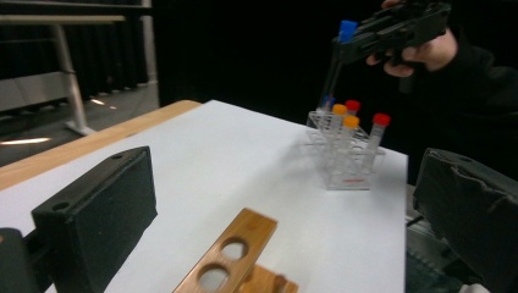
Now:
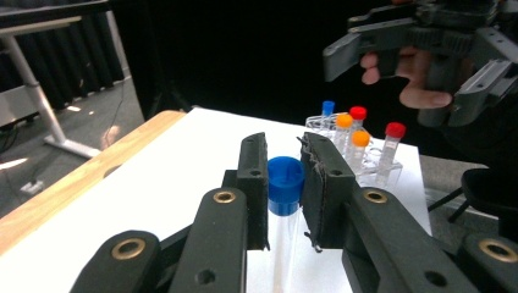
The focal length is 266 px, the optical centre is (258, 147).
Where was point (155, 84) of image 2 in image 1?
[177, 87]
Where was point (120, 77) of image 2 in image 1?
[144, 80]
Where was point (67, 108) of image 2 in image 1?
[92, 100]
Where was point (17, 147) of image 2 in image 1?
[40, 127]
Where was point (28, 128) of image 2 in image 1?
[53, 113]
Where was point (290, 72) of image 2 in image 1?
[303, 90]
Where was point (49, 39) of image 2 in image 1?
[89, 37]
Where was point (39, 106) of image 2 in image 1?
[69, 92]
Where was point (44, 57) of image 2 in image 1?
[81, 52]
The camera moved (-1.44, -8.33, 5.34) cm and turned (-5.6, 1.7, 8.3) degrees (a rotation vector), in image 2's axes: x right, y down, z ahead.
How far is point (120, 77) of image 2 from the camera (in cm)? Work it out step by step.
In image 1: (144, 80)
Lens distortion: small
Corrected for the turn = (144, 80) rotated by (5.6, -1.7, -8.3) degrees = (120, 69)
Parallax in y = 69 − 77 = -8 px, too small to triangulate
Depth ≈ 249.2 cm
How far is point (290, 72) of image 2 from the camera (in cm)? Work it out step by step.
In image 1: (303, 90)
Lens distortion: small
Corrected for the turn = (303, 90) rotated by (5.6, -1.7, -8.3) degrees = (285, 57)
Parallax in y = 57 − 72 = -15 px
Pixels from centre = 57 − 147 = -90 px
Depth = (focal length × move down − pixels from centre × move ahead) / parallax = (266 × (-8.33) − (-90) × 5.34) / (-15) = (-2215.78 − (-480.6)) / (-15) = -1735.18 / (-15) = 115.7 cm
